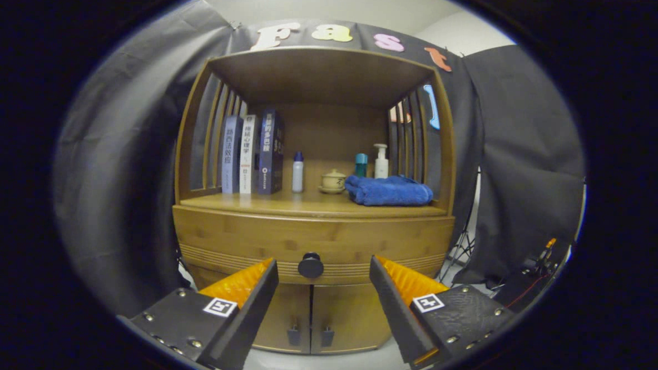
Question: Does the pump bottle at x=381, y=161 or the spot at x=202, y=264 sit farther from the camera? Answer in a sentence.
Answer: Given the pump bottle at x=381, y=161 and the spot at x=202, y=264, the farther one from the lens is the pump bottle at x=381, y=161.

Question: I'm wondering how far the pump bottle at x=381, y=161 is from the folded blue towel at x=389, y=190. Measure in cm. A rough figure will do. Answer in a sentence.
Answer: The distance separating the folded blue towel at x=389, y=190 and the pump bottle at x=381, y=161 is roughly 23 cm.

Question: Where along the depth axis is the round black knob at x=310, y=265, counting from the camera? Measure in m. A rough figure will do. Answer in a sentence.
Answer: Seen from the camera, the round black knob at x=310, y=265 lies at a depth of 0.23 m.

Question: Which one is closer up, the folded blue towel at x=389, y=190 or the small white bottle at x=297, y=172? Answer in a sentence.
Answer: Between the folded blue towel at x=389, y=190 and the small white bottle at x=297, y=172, the one more in the foreground is the folded blue towel.

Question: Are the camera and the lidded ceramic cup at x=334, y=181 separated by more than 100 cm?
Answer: no

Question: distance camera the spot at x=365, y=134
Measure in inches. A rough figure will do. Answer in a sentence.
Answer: The spot at x=365, y=134 sits 25 in from the camera.

